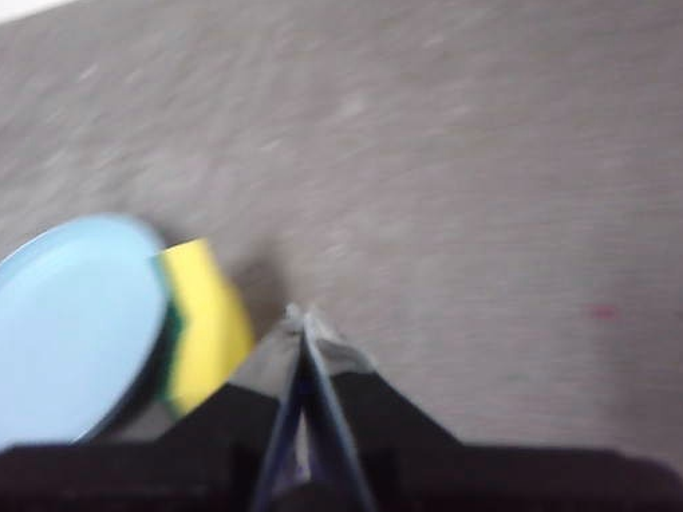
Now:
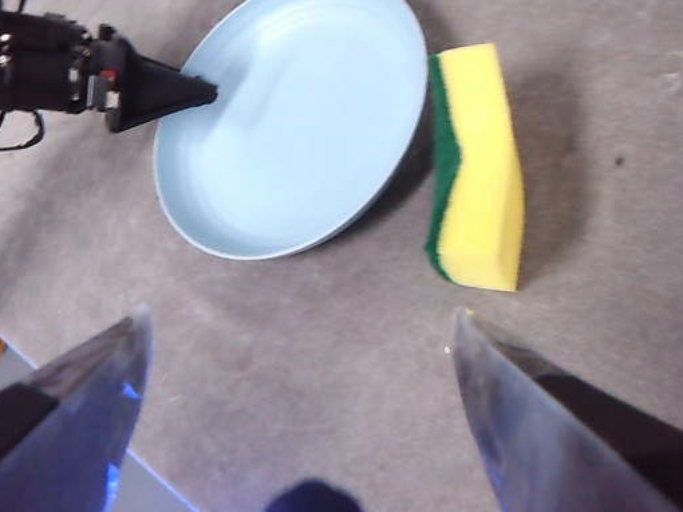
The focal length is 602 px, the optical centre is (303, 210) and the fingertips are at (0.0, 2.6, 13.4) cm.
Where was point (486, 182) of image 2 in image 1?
[207, 336]
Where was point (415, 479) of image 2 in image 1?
out of view
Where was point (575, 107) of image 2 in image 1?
[276, 283]
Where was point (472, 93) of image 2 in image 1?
[187, 275]
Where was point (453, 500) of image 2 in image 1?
out of view
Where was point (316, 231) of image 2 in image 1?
[82, 424]
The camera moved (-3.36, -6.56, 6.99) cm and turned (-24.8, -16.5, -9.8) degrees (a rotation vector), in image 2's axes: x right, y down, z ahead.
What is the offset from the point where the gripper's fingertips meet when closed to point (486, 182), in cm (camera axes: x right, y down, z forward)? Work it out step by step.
In image 1: (207, 336)
Lens distortion: small
With the camera's turn undone = (207, 336) rotated by (24.8, 16.5, 9.8) degrees = (386, 68)
Shift in y = 68 - 182 = -114 px
Pixels from centre = 68 - 210 = -142 px
Depth = (focal length · move down - pixels from centre · move ahead) / shift = (602 · (-6.56) - (-142) · 6.99) / (-114) = (-3949.12 - (-992.58)) / (-114) = -2956.54 / (-114) = 25.9 cm
Right of the camera = (x - centre x) · depth / focal length = (486 - 303) · 25.9 / 602 = 7.9 cm
Down from the camera = (y - centre y) · depth / focal length = (182 - 210) · 25.9 / 602 = -1.2 cm
Offset = (right, down, depth) - fingertips = (7.9, -1.2, 25.9) - (0.0, 2.6, 13.4) = (7.9, -3.8, 12.5) cm
Between the fingers? no
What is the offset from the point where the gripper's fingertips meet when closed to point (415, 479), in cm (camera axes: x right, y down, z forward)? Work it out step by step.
In image 1: out of view, so can't triangulate
Estimated depth ≈ 28.6 cm
Right of the camera = (x - centre x) · depth / focal length = (415 - 303) · 28.6 / 602 = 5.3 cm
Down from the camera = (y - centre y) · depth / focal length = (479 - 210) · 28.6 / 602 = 12.8 cm
Offset = (right, down, depth) - fingertips = (5.3, 12.8, 28.6) - (0.0, 2.6, 13.4) = (5.3, 10.2, 15.2) cm
Between the fingers? no
